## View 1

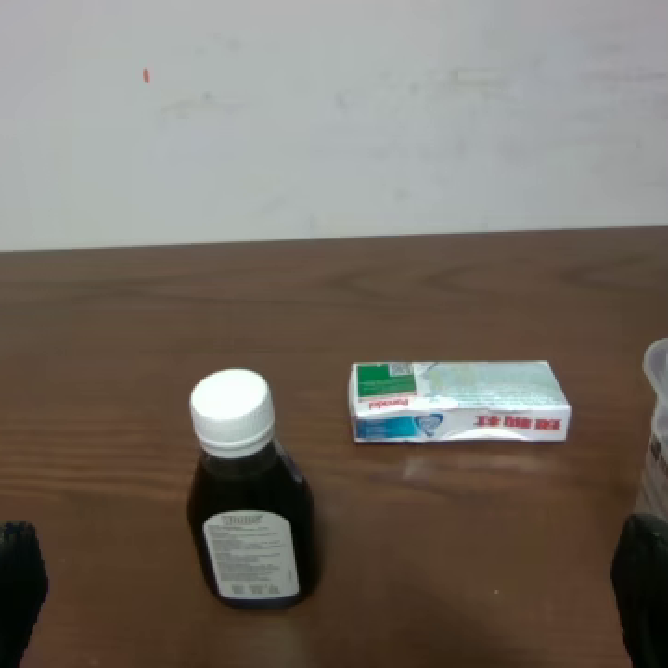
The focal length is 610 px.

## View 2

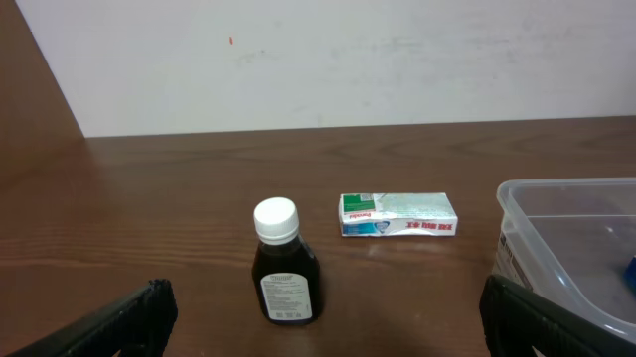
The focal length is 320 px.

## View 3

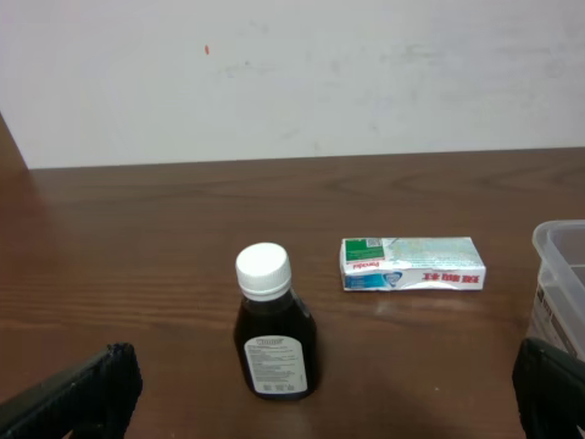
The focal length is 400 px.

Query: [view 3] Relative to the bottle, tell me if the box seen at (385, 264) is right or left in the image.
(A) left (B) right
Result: (B) right
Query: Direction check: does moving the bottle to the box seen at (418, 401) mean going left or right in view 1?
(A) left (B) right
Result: (B) right
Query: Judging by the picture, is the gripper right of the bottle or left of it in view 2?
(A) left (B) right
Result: (B) right
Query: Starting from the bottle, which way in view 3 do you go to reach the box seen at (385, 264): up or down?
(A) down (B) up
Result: (B) up
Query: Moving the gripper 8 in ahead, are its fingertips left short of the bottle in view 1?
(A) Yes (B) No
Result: (B) No
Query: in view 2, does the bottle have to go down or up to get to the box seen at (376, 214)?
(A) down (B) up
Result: (B) up
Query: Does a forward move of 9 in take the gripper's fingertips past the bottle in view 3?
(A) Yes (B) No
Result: (A) Yes
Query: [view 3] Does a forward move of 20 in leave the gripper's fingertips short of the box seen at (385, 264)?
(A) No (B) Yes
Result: (A) No
